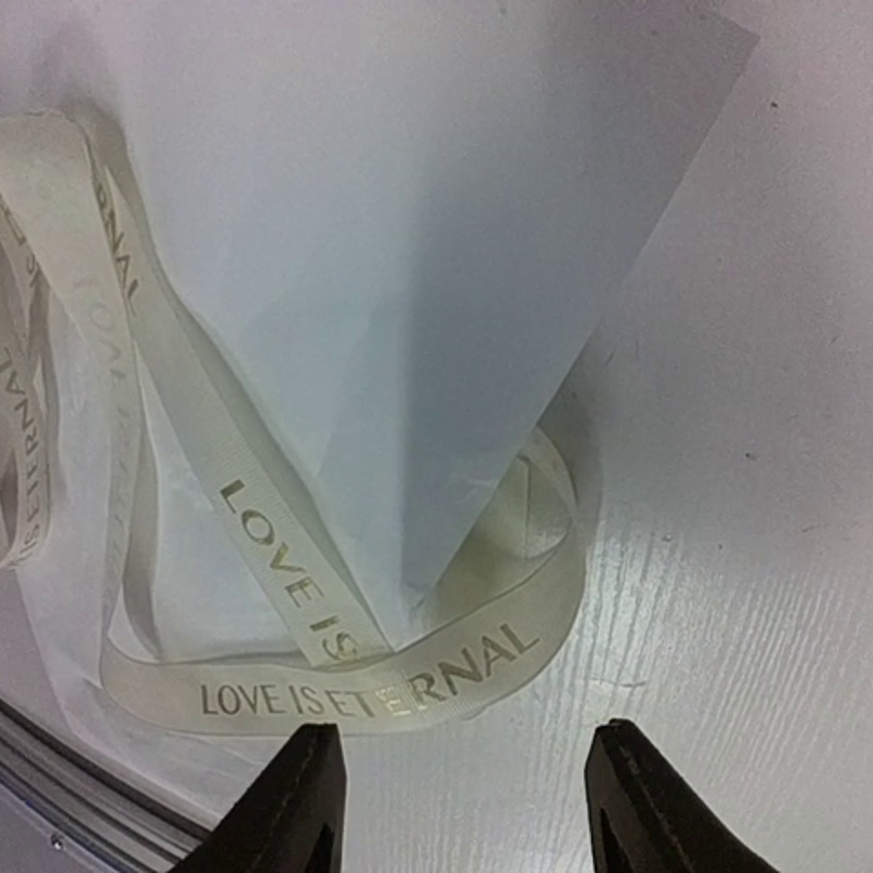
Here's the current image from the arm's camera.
how much to nudge the hand left or right for the narrow cream-white fabric ribbon
1: right: 10.6 cm 2: left: 10.6 cm
-> 2
Along the gripper's pointing direction, would the narrow cream-white fabric ribbon lie beyond a 3 cm advance?
1: No 2: Yes
-> 2
In the gripper's camera frame: up or down to point at the narrow cream-white fabric ribbon?
1: up 2: down
-> 1
